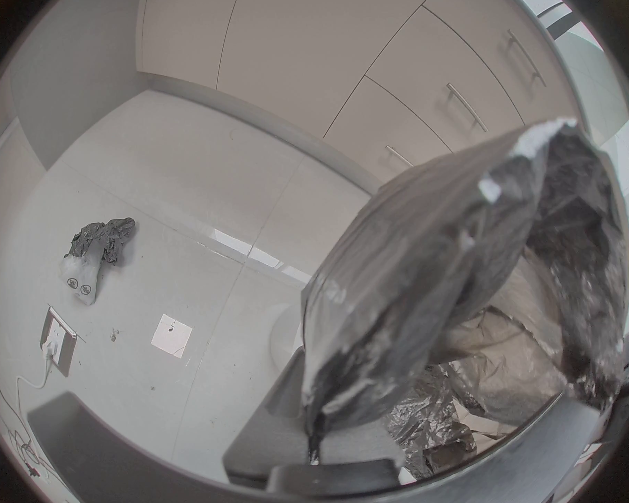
Point (312,267) has a depth from the camera of 45 cm.
Of point (185,200) and point (156,335), the one farther from the camera is point (185,200).
In the real scene, point (265,382) and point (272,370) are separated by 3 cm, point to point.
The camera sees point (272,370) at a depth of 33 cm.
